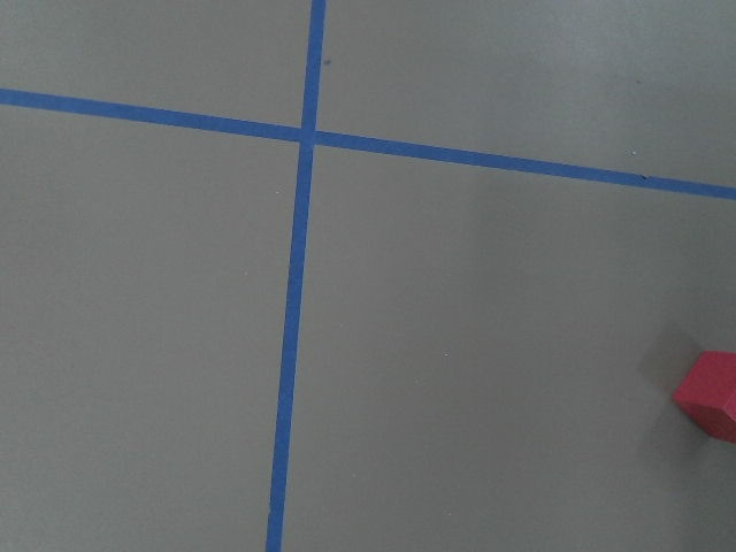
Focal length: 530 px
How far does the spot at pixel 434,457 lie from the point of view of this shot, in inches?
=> 14.9 inches
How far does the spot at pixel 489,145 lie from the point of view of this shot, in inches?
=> 15.6 inches
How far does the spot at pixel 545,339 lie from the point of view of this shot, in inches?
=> 15.7 inches
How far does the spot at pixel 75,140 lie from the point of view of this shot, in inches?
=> 13.3 inches
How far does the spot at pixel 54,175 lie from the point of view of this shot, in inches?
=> 13.2 inches
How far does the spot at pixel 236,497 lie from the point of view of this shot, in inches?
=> 13.8 inches
